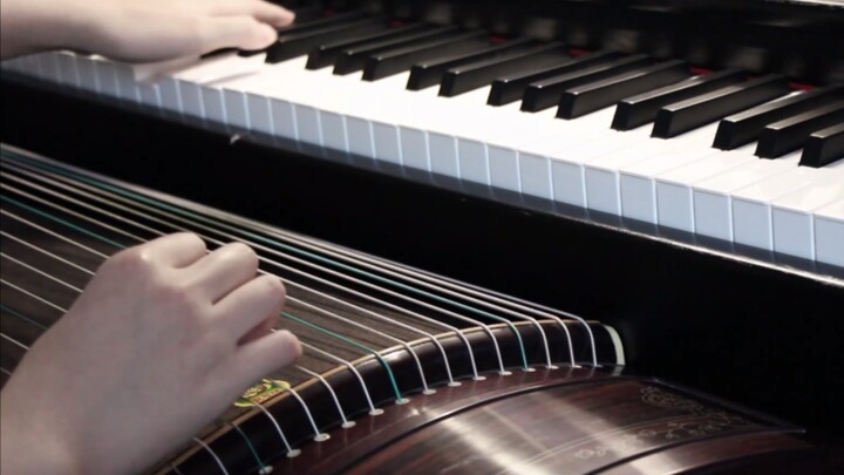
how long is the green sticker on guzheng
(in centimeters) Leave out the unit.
2.9
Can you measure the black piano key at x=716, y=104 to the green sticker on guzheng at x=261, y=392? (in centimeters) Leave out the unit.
32.5
